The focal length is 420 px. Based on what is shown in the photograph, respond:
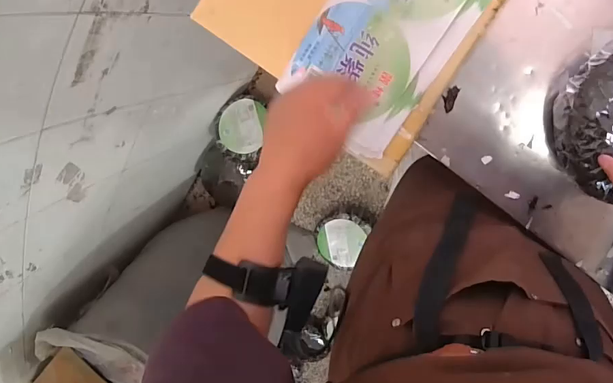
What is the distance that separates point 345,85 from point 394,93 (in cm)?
11.5

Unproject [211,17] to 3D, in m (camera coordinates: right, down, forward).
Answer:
(-0.139, -0.226, 0.523)

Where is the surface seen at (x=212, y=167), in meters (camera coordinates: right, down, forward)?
(-0.306, -0.070, 1.326)

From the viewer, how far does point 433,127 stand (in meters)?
0.492

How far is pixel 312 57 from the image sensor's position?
46.2 cm

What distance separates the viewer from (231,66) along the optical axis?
1.073 metres

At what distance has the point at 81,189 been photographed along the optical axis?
0.800 meters

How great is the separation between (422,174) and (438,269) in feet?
0.857

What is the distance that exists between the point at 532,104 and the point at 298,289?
0.343 metres

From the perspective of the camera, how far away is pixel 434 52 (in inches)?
16.64

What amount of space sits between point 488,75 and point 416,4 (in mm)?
129

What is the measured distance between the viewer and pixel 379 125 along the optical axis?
0.470m

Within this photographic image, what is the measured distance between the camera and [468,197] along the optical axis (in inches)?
21.15

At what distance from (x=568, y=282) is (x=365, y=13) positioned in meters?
0.364

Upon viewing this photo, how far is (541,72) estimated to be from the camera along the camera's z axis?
0.422 meters

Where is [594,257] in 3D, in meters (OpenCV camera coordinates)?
(0.390, 0.105, 0.476)

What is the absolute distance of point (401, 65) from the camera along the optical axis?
1.420 ft
